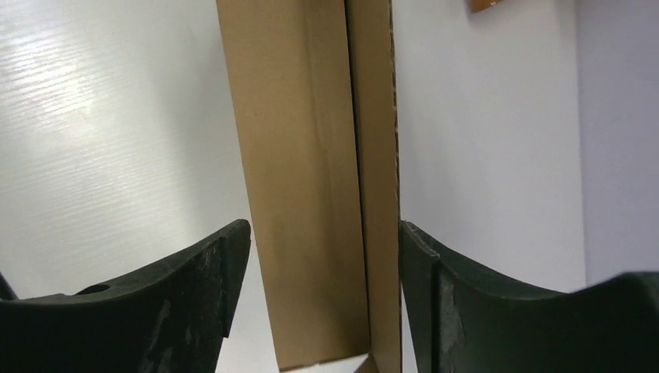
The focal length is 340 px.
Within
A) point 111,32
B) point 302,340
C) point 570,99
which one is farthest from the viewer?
point 570,99

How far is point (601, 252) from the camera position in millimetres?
527

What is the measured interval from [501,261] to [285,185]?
43.4 centimetres

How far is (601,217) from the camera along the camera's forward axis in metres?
0.507

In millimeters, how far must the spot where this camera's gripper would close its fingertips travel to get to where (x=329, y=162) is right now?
42

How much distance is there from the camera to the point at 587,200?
0.517 meters

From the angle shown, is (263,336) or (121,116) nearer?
(121,116)

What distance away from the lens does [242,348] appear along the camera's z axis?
0.393 meters

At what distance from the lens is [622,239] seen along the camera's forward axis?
1.600 feet

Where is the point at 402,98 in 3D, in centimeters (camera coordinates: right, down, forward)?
(7.6, -9.9, 38.6)

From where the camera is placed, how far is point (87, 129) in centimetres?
29.7

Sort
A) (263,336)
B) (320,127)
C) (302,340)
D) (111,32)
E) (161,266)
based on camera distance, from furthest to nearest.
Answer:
(263,336)
(111,32)
(302,340)
(320,127)
(161,266)

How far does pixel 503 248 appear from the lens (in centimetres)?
49.1

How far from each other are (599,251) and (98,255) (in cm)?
68.0

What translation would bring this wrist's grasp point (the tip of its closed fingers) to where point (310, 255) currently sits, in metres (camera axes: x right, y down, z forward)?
(-0.008, 0.020, 0.039)

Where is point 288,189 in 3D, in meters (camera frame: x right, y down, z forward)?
(-0.025, 0.003, 0.176)

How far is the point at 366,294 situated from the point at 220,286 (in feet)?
0.369

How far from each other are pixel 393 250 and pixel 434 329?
0.065 meters

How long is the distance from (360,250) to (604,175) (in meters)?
0.472

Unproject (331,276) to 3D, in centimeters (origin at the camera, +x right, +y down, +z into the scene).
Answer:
(-0.2, 5.2, 19.3)

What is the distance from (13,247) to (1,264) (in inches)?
0.73

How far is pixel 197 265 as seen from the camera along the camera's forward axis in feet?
0.306

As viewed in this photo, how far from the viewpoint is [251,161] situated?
6.61 inches

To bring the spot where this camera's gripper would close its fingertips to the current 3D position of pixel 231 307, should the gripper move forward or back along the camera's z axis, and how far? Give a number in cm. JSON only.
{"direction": "back", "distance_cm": 2.8}

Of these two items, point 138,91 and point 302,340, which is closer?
point 302,340

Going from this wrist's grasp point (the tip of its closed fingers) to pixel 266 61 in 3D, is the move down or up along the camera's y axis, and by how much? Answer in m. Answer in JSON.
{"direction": "up", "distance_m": 0.077}

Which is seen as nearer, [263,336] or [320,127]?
[320,127]
